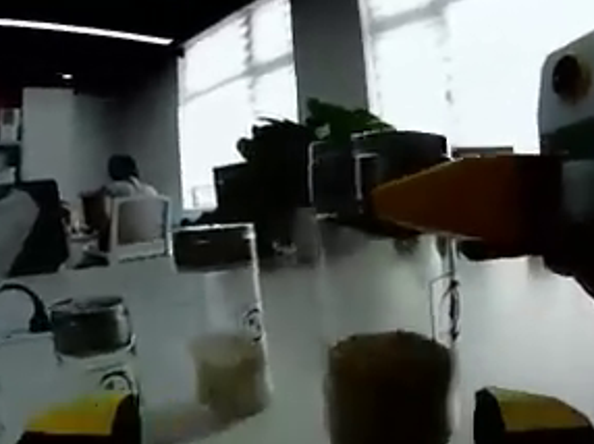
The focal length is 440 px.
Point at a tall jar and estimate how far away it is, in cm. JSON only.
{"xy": [387, 279], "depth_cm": 13.6}
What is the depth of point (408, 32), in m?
2.58
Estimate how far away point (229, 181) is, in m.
1.07
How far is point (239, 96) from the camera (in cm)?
366.6
